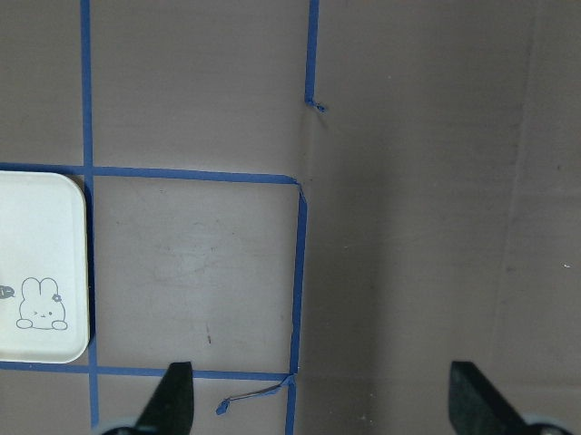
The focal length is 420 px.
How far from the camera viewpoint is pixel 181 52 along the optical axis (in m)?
0.45

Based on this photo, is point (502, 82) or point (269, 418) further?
point (269, 418)

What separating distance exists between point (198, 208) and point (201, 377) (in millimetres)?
206

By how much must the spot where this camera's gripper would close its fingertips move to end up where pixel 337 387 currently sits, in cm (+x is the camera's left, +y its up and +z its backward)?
(-4.2, -14.8, -35.3)

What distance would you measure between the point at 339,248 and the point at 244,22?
0.27 meters

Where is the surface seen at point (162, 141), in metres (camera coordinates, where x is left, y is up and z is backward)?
(0.143, 0.085, -0.462)

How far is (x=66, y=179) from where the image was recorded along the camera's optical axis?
46.0 centimetres

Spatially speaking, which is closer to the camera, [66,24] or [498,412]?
[498,412]

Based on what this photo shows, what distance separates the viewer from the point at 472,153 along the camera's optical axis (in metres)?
0.47

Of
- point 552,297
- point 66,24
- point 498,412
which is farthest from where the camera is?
point 552,297

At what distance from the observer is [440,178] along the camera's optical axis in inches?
18.68

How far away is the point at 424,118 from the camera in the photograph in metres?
0.46

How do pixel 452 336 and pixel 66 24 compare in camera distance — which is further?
pixel 452 336

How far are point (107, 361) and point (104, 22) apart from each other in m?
0.38

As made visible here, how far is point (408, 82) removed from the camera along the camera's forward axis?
1.500 feet

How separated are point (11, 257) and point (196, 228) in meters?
0.21

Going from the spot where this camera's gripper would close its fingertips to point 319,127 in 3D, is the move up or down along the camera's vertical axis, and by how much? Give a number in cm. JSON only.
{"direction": "up", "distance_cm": 15.9}

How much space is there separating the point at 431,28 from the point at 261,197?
25.7 centimetres

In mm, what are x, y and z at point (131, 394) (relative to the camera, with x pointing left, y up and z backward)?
(196, -213, -510)

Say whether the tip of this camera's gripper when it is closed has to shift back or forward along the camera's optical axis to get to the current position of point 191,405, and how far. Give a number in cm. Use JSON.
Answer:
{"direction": "back", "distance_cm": 1.8}

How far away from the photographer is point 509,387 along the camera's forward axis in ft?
1.70

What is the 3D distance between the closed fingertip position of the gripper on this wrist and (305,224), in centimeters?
32.4

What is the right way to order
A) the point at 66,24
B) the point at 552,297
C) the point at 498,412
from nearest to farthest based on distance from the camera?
the point at 498,412, the point at 66,24, the point at 552,297

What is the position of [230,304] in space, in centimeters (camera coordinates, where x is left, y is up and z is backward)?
(7.3, -10.1, -49.4)

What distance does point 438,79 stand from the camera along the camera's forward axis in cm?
45.7

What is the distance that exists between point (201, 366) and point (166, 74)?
1.109 feet

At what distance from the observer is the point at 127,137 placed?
461 millimetres
